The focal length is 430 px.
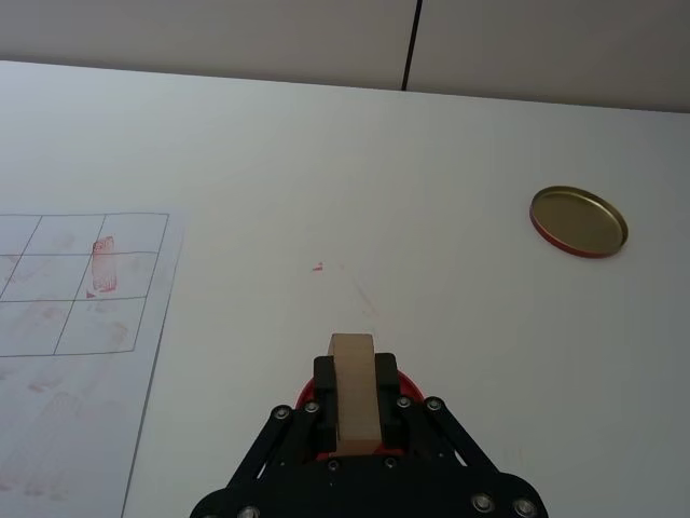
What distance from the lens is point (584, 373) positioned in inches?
9.40

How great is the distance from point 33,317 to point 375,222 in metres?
0.216

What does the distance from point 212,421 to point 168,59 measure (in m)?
0.332

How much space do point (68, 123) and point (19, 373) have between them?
0.707 feet

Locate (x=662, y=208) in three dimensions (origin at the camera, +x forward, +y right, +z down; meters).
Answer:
(0.330, 0.250, -0.040)

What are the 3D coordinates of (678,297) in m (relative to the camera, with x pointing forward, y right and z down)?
(0.278, 0.222, 0.025)

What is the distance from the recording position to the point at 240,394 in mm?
219

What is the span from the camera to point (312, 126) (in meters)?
0.358

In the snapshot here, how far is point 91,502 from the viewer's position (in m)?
0.183

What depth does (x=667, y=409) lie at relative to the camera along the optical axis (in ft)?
0.750

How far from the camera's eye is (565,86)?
40.4 cm

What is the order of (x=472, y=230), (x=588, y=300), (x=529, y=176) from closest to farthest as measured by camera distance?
1. (x=588, y=300)
2. (x=472, y=230)
3. (x=529, y=176)

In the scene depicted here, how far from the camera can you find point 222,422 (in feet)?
0.687

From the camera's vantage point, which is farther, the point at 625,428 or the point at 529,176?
the point at 529,176

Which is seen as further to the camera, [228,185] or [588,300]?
[228,185]

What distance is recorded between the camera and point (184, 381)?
0.726ft

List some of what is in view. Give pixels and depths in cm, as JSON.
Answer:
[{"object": "round gold lid", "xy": [578, 219], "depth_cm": 31.3}, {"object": "stamp", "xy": [354, 391], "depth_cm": 16.3}]

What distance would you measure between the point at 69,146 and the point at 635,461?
0.420m
